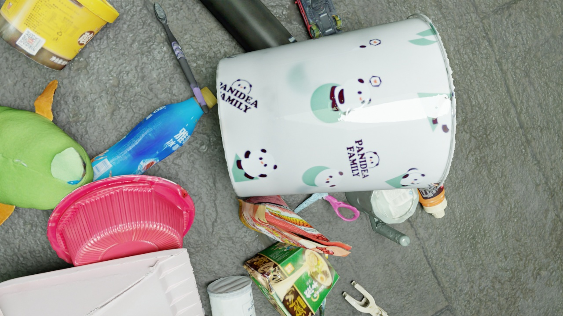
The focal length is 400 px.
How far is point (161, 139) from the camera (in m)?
0.558
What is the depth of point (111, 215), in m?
0.516
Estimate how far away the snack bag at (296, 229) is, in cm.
56.8
